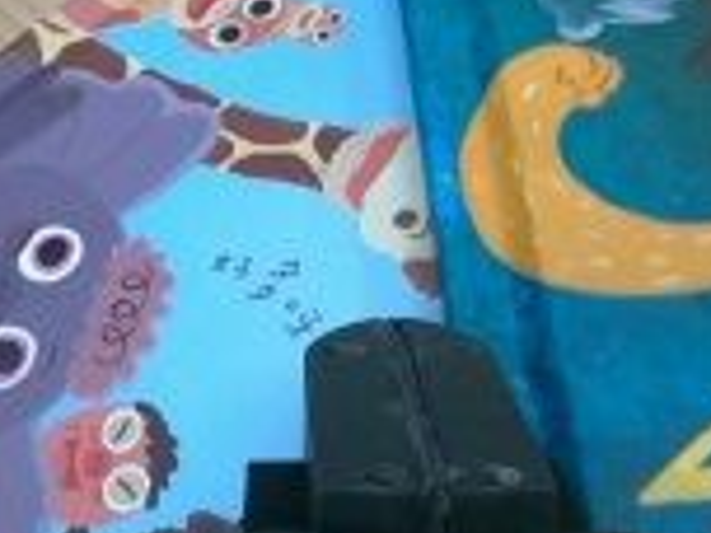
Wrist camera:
- distance camera the surface at (7, 474)
[mm] Tell me briefly.
- The distance between the lens and the surface at (7, 474) is 118 mm.
- How much is the distance from the surface at (404, 25) to the surface at (516, 516)? [mm] Tell me briefly.
- The Euclidean distance from the surface at (404, 25) to the surface at (516, 516) measures 83 mm.
- Is the surface at (381, 390) more distant from the camera than 190 mm? Write 1 for yes and 0 for no.
- 0
